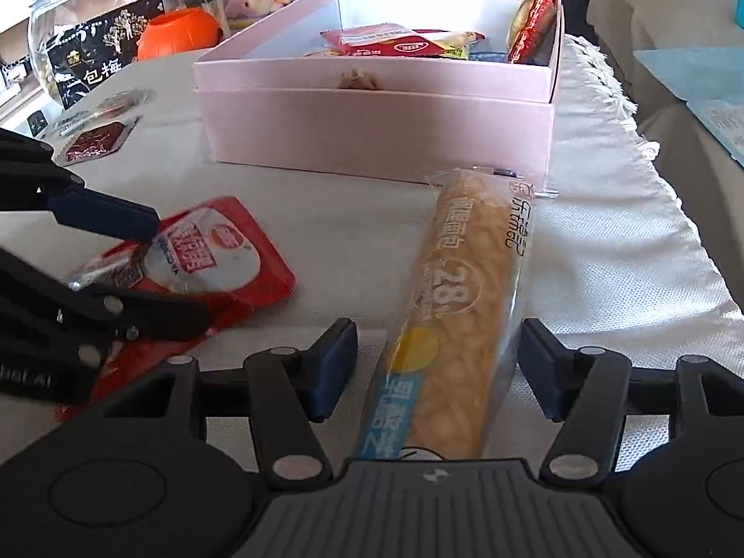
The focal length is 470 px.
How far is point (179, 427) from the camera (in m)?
0.060
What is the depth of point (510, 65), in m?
0.191
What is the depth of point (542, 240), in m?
0.201
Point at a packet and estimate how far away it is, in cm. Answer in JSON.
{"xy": [441, 381], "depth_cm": 10.9}
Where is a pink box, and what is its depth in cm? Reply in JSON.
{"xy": [274, 106], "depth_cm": 23.2}
